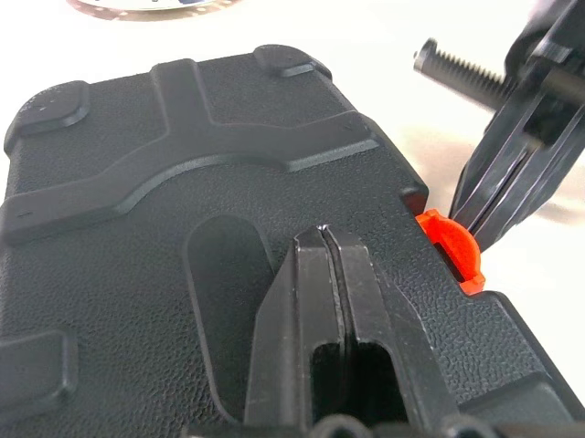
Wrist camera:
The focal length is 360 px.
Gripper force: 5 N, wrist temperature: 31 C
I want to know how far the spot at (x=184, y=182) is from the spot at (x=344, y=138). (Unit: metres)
Approx. 0.057 m
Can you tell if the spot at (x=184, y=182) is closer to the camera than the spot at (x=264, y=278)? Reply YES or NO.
NO
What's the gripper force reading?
5 N
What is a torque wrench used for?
It tightens a bolt or nut to a set torque.
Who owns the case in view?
I can't tell who owns it from the photo.
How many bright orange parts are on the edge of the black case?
There is one bright orange part.
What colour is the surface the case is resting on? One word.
White
